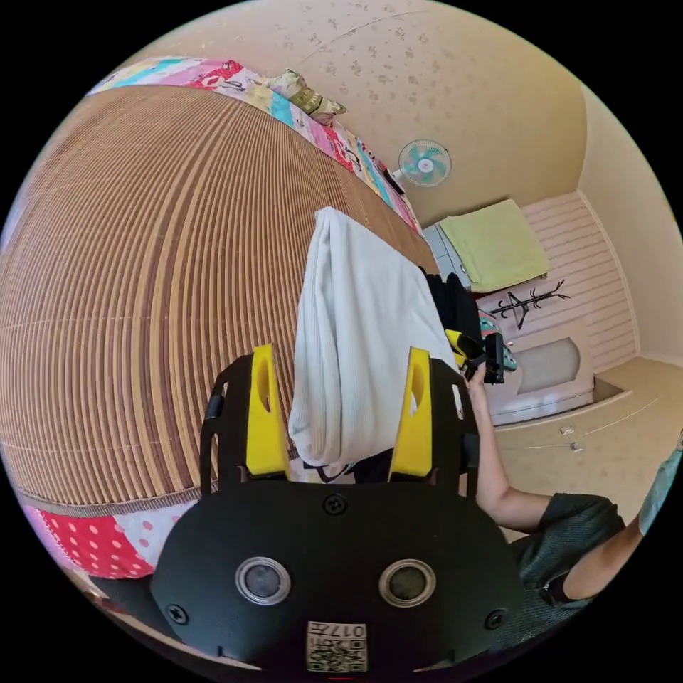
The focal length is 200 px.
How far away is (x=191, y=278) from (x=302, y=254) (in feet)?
0.626

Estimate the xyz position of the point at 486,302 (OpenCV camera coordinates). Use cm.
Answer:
(166.2, -53.0, 201.6)

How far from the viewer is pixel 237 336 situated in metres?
0.210

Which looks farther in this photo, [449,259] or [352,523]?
[449,259]

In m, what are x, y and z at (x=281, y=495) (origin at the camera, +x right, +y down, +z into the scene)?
(-0.018, 0.042, 0.047)

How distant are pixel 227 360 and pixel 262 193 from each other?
0.973 feet

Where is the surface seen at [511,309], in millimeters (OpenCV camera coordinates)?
(1954, -453, 1883)

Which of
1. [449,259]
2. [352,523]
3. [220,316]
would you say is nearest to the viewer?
[352,523]

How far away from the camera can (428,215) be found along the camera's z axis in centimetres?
190.0

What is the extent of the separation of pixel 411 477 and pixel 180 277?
0.847 feet

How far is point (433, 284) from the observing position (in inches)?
29.55

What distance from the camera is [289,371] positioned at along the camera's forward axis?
0.811 feet

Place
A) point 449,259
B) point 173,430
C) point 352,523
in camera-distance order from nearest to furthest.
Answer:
point 352,523 < point 173,430 < point 449,259

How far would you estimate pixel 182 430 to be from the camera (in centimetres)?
14.6

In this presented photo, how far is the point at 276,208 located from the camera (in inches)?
11.56

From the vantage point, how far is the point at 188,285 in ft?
0.564

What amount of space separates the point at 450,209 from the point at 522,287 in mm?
1245

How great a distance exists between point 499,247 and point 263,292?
249.0 cm

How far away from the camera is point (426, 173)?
102.4 centimetres

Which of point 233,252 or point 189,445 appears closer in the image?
point 189,445

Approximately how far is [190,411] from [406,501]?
0.660 ft

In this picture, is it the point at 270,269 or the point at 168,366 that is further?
the point at 270,269

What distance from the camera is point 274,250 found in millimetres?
273
